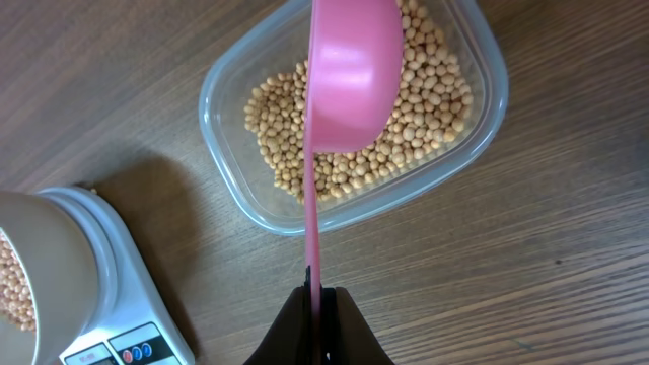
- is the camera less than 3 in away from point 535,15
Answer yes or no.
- no
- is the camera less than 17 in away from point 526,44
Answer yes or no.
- yes
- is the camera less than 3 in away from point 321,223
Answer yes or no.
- no
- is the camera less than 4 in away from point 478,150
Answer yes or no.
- no
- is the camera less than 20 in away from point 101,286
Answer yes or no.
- yes
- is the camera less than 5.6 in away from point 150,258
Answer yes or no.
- no
